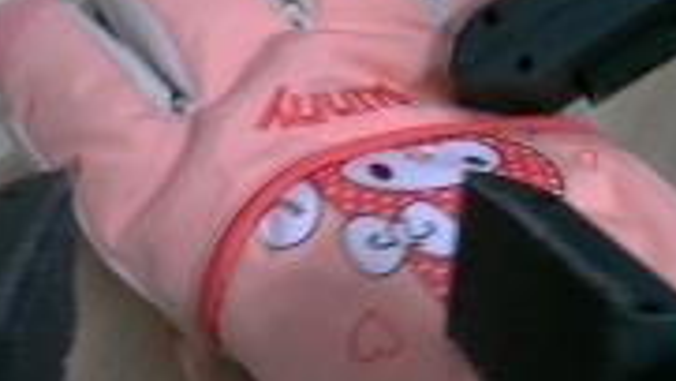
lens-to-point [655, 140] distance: 26.8 cm
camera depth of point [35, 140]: 15.0 cm
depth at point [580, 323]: 7.5 cm
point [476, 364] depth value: 9.3 cm
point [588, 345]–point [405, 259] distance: 5.4 cm
